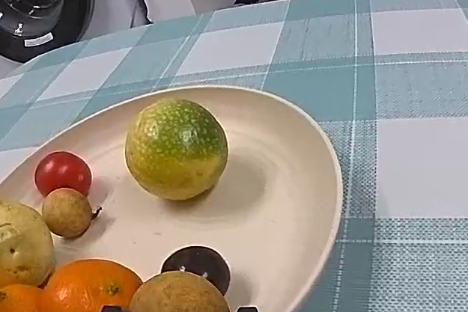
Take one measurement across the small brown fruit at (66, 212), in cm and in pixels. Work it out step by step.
Physical size: about 2.7 cm
Edge pixels: (42, 202), (90, 223)
Apparent size = sqrt((90 - 42)^2 + (223 - 202)^2) = 52 px
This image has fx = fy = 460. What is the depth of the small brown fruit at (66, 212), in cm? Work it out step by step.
Distance from the camera = focal length * physical size / apparent size = 460 * 2.7 / 52 = 23.9 cm
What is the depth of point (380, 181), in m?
0.197
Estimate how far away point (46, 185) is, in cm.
24.3
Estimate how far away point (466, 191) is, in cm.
17.4
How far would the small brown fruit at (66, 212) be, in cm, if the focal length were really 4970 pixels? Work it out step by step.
Distance from the camera = focal length * physical size / apparent size = 4970 * 2.7 / 52 = 258.1 cm
